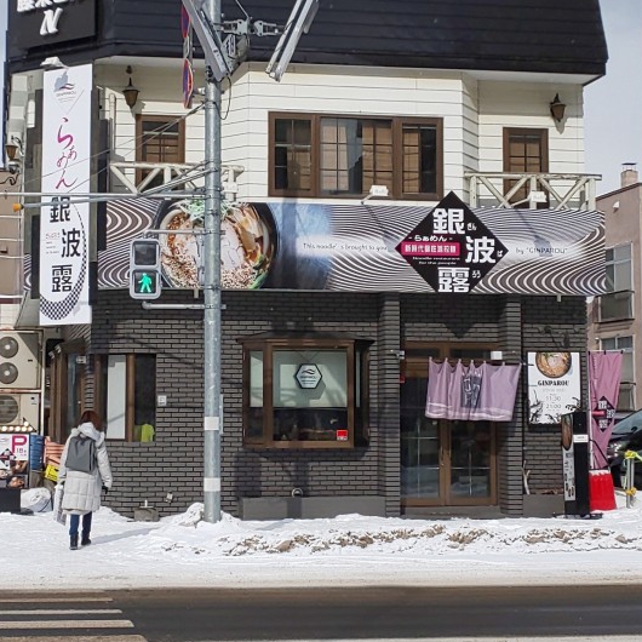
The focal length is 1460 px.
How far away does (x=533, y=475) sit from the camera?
78.5ft

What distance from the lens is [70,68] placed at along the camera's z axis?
2330 centimetres

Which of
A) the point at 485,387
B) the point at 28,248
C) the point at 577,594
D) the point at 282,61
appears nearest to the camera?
the point at 577,594

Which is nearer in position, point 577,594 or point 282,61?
point 577,594

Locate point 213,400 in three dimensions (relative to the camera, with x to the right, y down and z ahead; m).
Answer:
(-1.41, 1.04, 19.23)

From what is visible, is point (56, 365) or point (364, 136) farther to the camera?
point (56, 365)

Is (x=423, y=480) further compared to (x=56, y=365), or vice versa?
(x=56, y=365)

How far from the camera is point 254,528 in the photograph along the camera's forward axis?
2048 cm

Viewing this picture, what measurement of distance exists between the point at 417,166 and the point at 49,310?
21.3 ft

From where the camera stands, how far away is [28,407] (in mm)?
34043

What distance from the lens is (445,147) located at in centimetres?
2391

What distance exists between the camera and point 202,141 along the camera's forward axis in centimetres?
2387

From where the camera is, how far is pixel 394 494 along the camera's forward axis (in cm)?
2313

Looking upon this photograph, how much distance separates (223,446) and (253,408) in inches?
30.0

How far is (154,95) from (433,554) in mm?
9429

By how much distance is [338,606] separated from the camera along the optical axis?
1394 cm

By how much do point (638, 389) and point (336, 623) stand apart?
35469 millimetres

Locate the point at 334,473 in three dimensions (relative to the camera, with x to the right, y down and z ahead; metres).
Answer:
(0.22, 2.40, 23.19)

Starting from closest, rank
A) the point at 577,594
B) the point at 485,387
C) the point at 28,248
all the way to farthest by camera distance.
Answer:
the point at 577,594 < the point at 485,387 < the point at 28,248

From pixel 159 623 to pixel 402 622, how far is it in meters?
2.10

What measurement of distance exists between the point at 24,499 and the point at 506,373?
824 cm

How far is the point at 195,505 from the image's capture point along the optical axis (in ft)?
71.1

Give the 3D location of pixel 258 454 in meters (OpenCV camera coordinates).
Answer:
(-0.98, 2.09, 22.94)
